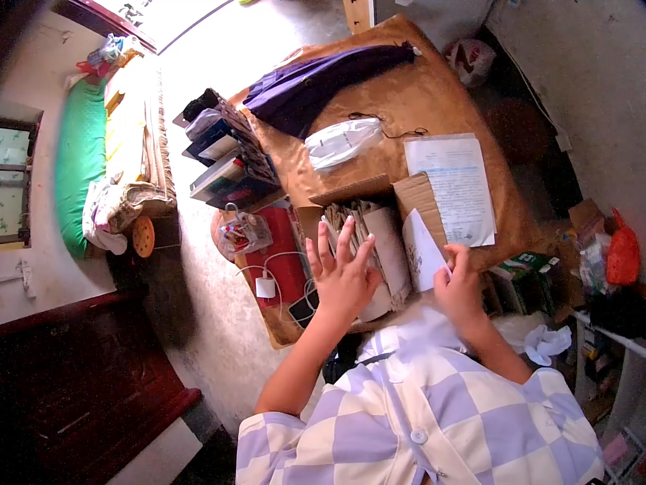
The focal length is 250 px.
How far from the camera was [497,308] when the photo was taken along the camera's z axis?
1007mm

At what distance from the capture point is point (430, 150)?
585 mm

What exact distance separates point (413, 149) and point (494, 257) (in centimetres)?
37.4

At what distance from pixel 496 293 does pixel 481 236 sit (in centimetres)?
70.1

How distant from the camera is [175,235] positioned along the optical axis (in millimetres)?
1687

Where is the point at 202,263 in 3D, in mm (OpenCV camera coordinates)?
(-874, 148, 1652)

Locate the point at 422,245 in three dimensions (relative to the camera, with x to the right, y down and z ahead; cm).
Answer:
(15.8, 0.5, 37.3)

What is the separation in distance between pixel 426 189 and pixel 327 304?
0.24 metres

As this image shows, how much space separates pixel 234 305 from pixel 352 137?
4.772 ft

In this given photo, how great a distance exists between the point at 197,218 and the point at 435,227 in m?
1.68

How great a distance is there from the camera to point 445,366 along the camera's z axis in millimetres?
222

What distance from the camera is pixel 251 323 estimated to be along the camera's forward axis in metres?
1.63

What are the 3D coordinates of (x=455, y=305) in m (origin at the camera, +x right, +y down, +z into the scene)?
(0.181, 0.088, 0.302)

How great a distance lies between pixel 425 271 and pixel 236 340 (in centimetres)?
166.6

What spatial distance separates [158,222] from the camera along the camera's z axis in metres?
1.56

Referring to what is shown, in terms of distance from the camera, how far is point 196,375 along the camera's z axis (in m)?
1.84

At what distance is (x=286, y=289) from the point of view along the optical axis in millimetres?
676

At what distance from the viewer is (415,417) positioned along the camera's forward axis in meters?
0.17
